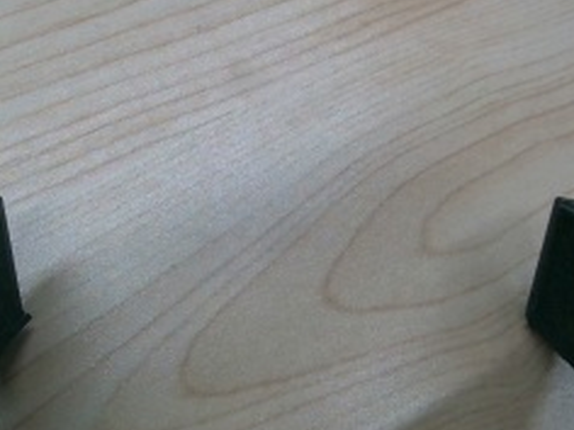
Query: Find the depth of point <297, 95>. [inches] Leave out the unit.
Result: 4.8
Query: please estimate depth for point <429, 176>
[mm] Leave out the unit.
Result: 118
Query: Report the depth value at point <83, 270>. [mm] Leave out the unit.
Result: 103
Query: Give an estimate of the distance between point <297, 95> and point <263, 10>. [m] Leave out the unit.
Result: 0.025
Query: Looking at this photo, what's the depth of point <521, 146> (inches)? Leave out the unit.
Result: 4.8
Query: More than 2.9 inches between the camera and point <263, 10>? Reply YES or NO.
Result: YES
